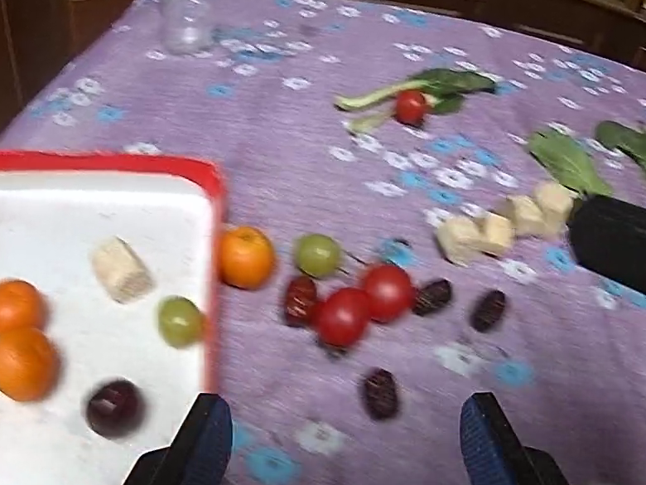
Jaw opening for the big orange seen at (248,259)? 3.2 centimeters.
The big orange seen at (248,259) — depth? 27.8 centimeters.
